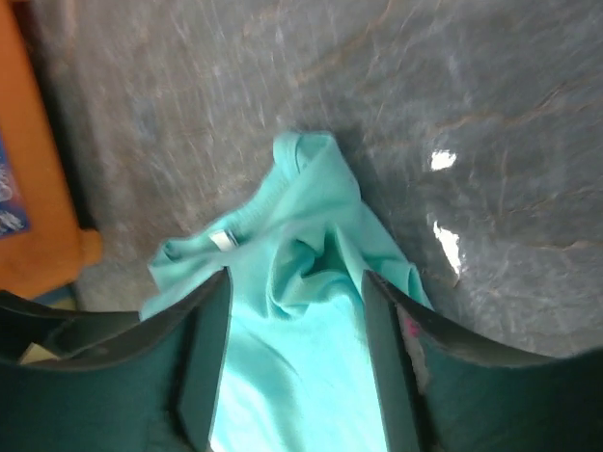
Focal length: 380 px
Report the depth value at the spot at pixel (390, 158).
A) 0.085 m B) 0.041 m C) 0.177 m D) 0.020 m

C) 0.177 m

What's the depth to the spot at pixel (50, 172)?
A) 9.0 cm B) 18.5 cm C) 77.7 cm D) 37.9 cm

D) 37.9 cm

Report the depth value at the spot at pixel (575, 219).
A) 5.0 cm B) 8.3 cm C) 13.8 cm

C) 13.8 cm

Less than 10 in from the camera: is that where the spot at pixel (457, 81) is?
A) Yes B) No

A) Yes

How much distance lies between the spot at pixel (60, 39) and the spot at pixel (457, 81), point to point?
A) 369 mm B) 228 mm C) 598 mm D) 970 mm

A) 369 mm

